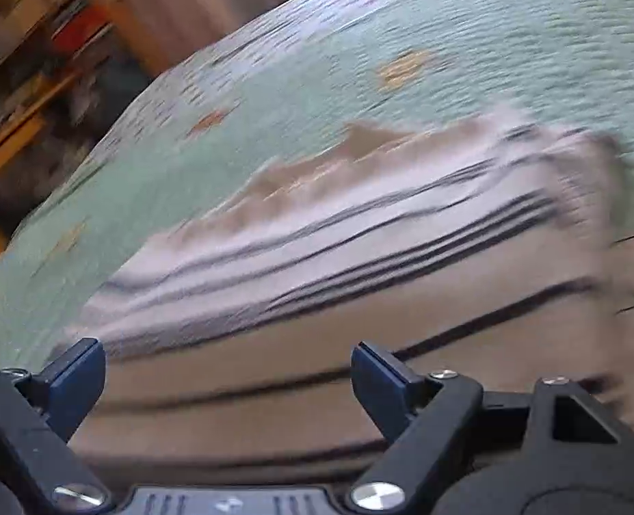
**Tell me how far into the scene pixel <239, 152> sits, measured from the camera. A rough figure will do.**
59 cm

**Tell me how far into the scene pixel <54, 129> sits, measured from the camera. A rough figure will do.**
221 cm

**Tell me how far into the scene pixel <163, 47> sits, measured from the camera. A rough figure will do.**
227 cm

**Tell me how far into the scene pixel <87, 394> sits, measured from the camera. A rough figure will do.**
11 cm

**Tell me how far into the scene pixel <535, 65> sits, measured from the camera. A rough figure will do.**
37 cm

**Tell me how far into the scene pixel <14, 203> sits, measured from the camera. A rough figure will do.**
196 cm

